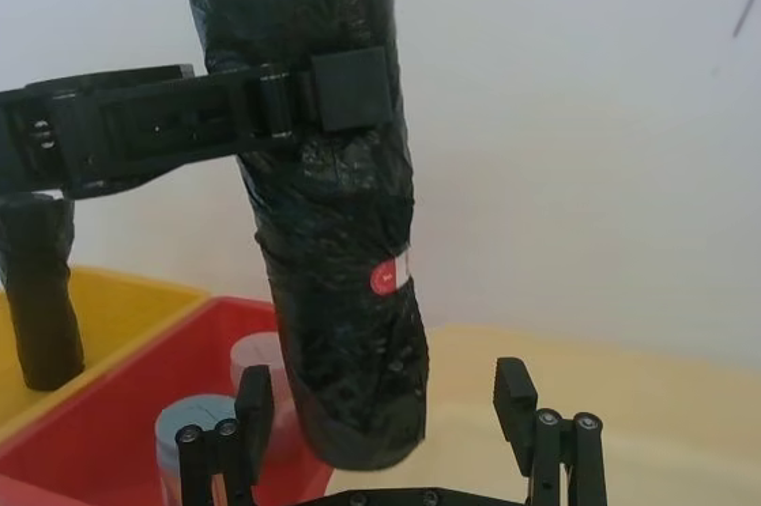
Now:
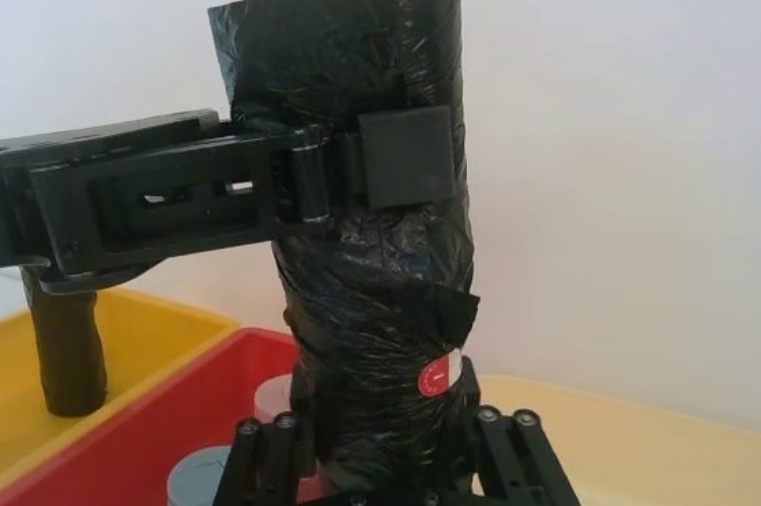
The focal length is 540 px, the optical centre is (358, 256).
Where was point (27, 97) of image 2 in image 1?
out of view
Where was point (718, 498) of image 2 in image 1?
[651, 420]
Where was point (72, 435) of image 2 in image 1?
[58, 397]
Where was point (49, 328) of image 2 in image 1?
[25, 304]
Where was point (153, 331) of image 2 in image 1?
[126, 306]
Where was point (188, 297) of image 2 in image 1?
[158, 274]
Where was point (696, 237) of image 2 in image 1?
[626, 190]
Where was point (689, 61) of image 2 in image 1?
[613, 29]
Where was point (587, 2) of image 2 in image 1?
out of view
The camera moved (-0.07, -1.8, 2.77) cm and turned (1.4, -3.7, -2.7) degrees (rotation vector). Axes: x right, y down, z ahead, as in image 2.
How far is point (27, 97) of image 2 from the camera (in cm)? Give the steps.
Same point in image 1: out of view, so can't triangulate
Depth by eye: about 56.4 cm
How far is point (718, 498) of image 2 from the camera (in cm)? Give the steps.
Same point in image 1: (651, 420)
Lens distortion: small
Without the rotation = (651, 420) rotated by (-1.4, 3.7, 2.7) degrees = (692, 456)
Parallax in y = 456 - 498 = -42 px
Pixels from centre = 456 - 256 = 200 px
Depth = (focal length * move down - pixels from centre * move ahead) / parallax = (540 * (-1.8) - 200 * 2.77) / (-42) = (-972 - 554) / (-42) = -1526 / (-42) = 36.3 cm
